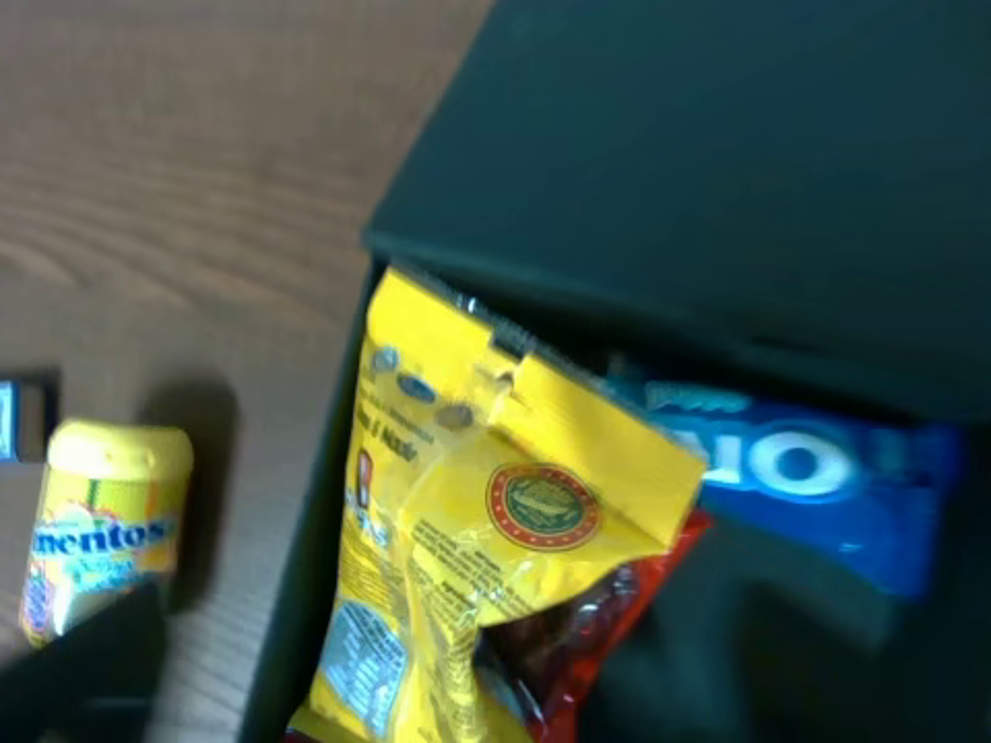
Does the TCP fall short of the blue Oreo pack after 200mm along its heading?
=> No
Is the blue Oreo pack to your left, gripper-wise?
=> No
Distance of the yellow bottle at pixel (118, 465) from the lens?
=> Approx. 267mm
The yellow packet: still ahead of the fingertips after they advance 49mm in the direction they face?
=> Yes
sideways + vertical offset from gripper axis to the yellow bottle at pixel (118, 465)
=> Left by 131mm / down by 78mm
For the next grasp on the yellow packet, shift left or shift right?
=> Right
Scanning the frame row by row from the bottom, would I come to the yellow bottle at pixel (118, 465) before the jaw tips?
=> No
